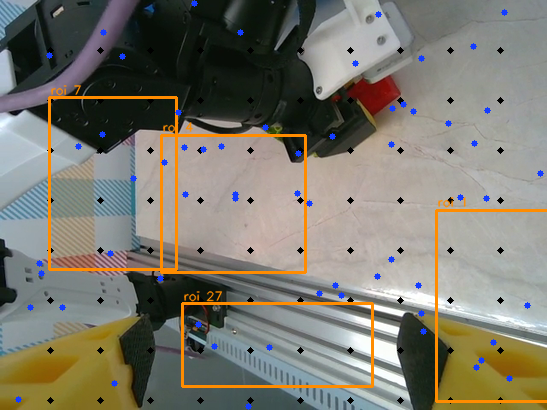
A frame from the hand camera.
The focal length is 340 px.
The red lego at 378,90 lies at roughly 0.318 m from the camera.
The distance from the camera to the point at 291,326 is 0.435 m.
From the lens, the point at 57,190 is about 0.725 m away.
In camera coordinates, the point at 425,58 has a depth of 0.305 m.
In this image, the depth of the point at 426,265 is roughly 0.309 m.
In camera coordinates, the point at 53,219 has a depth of 0.718 m.
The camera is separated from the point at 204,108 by 0.220 m.
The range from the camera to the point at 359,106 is 0.280 m.
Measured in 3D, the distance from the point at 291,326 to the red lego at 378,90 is 0.301 m.
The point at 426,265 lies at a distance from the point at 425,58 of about 0.190 m.
